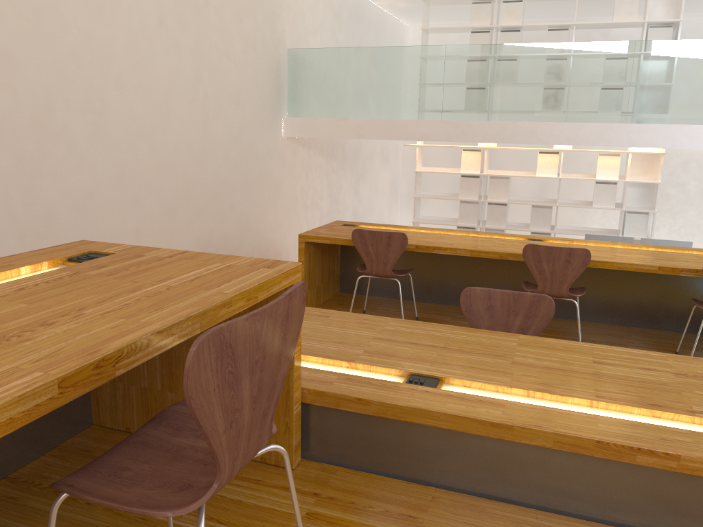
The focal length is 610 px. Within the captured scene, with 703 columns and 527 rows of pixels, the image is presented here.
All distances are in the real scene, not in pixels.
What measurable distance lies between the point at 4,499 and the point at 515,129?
562 cm

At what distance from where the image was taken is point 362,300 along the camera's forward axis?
4885 mm

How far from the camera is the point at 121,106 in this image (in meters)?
4.53

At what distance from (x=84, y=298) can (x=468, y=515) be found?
1.08 metres

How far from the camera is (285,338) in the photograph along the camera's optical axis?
1087mm

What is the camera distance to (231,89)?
5933 millimetres

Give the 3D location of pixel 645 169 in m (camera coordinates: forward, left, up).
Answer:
(7.20, -3.48, 1.12)

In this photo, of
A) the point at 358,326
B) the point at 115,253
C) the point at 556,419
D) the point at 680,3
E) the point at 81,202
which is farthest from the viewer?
the point at 680,3

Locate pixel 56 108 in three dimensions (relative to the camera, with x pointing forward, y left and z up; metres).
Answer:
(3.97, 1.92, 1.02)

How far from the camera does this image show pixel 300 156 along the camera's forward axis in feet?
24.9

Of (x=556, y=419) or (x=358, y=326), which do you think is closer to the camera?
(x=556, y=419)

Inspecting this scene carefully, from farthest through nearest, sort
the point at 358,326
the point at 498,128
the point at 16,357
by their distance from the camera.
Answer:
the point at 498,128 > the point at 358,326 > the point at 16,357

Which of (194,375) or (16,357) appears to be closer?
(194,375)

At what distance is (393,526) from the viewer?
153 cm

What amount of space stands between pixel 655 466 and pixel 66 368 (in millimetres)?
1342

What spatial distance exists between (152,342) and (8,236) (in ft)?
10.4

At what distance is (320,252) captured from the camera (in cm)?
463

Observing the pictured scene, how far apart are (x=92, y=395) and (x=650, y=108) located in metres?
5.69

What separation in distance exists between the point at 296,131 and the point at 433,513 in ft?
19.4

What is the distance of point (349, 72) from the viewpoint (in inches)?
267

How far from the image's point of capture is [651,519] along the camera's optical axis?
1521 mm

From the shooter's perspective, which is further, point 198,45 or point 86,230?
point 198,45

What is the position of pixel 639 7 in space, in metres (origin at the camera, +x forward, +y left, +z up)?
(9.46, -4.47, 3.98)
